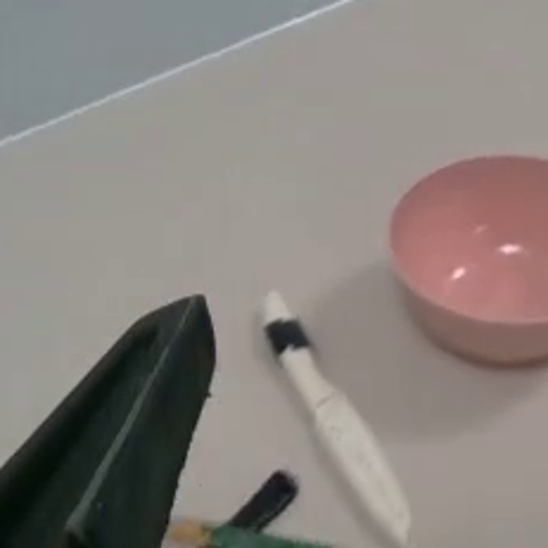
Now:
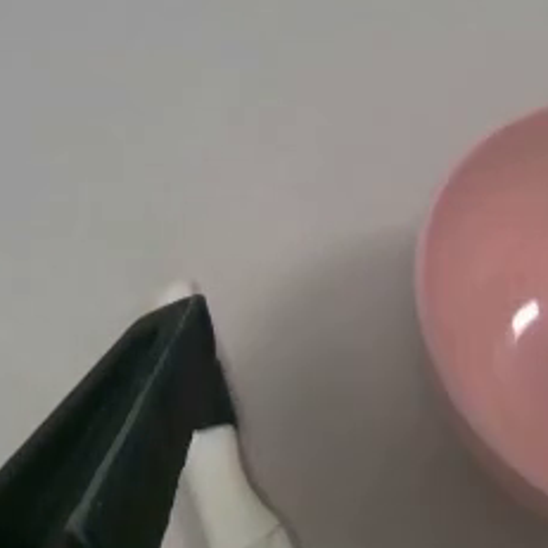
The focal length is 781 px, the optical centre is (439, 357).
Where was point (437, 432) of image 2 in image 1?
[418, 343]
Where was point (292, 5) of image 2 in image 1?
[309, 157]
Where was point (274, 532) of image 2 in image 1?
[335, 392]
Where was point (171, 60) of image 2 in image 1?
[245, 196]
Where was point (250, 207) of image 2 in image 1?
[300, 257]
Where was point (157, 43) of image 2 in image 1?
[236, 189]
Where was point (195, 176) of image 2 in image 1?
[268, 248]
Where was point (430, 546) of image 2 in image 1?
[421, 393]
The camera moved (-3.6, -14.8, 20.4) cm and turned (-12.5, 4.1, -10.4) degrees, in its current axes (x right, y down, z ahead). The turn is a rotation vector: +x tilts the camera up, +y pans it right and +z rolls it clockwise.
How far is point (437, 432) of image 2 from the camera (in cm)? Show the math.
In image 1: (418, 343)
Lens distortion: small
Without the rotation = (418, 343) rotated by (12.5, -4.1, 10.4) degrees = (379, 161)
Parallax in y = 161 - 432 = -271 px
Pixels from centre = 161 - 357 = -196 px
Depth = (focal length * move down - pixels from centre * move ahead) / parallax = (781 * (-14.8) - (-196) * 20.4) / (-271) = (-11558.8 - (-3998.4)) / (-271) = -7560.4 / (-271) = 27.9 cm
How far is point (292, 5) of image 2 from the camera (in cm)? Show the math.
In image 1: (309, 157)
Lens distortion: small
Without the rotation = (309, 157) rotated by (12.5, -4.1, 10.4) degrees = (295, -71)
Parallax in y = -71 - 5 = -76 px
Pixels from centre = -71 - 357 = -428 px
Depth = (focal length * move down - pixels from centre * move ahead) / parallax = (781 * (-14.8) - (-428) * 20.4) / (-76) = (-11558.8 - (-8731.2)) / (-76) = -2827.6 / (-76) = 37.2 cm
